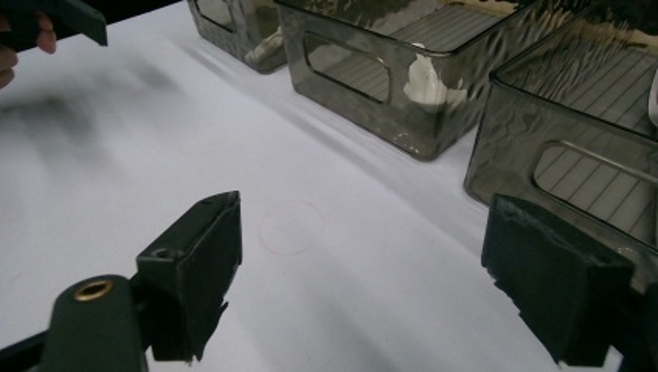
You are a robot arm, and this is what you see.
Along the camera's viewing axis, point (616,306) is 63 mm out.
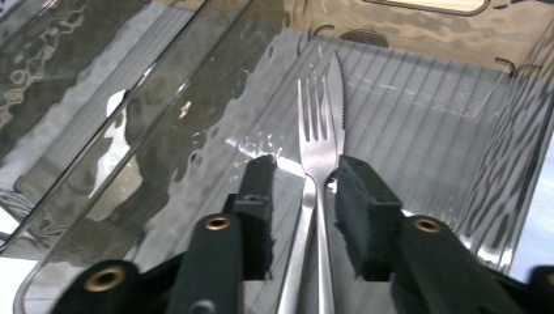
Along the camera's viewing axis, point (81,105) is 280 mm out.
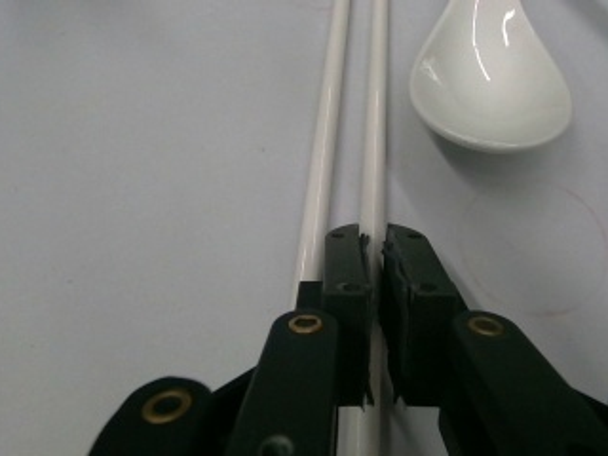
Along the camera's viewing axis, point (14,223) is 132 mm out.
